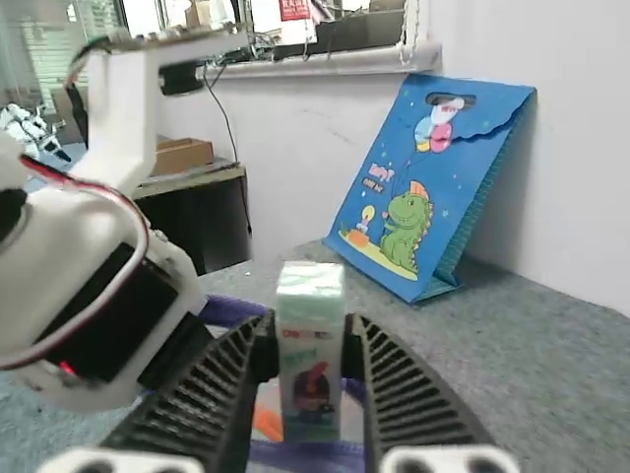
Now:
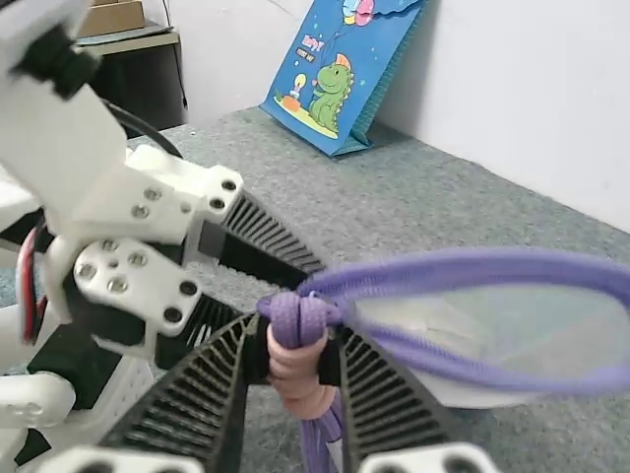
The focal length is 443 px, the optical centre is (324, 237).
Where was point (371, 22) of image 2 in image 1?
[450, 147]
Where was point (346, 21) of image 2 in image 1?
[420, 148]
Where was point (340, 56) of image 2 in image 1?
[414, 184]
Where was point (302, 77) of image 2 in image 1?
[371, 209]
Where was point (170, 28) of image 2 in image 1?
[237, 163]
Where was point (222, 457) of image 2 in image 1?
on the gripper
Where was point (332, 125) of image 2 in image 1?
[409, 264]
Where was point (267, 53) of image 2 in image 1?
[331, 182]
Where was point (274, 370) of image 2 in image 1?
moved
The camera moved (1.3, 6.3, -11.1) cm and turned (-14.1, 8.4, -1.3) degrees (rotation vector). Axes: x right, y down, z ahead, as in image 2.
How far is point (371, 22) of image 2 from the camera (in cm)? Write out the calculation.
Same point in image 1: (450, 147)
Lens distortion: small
Corrected for the turn = (450, 147) rotated by (14.1, -8.4, 1.3) degrees = (393, 32)
Parallax in x = 393 - 371 = 22 px
Pixels from centre = 393 - 324 = 69 px
Depth = (focal length * move right - pixels from centre * move ahead) / parallax = (443 * 1.3 - 69 * (-11.1)) / 22 = (575.9 - (-765.9)) / 22 = 1341.8 / 22 = 61.0 cm
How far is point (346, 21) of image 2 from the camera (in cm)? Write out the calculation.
Same point in image 1: (420, 148)
Lens distortion: small
Corrected for the turn = (420, 148) rotated by (14.1, -8.4, 1.3) degrees = (362, 31)
Parallax in x = 362 - 346 = 16 px
Pixels from centre = 362 - 324 = 38 px
Depth = (focal length * move right - pixels from centre * move ahead) / parallax = (443 * 1.3 - 38 * (-11.1)) / 16 = (575.9 - (-421.8)) / 16 = 997.7 / 16 = 62.4 cm
